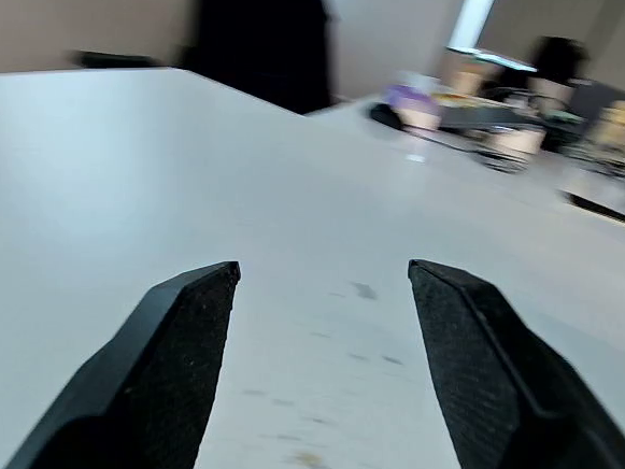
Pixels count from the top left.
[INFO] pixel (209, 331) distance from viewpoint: 7.9 cm.
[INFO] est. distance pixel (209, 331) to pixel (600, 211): 72.0 cm.
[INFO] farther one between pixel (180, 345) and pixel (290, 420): Pixel (290, 420).
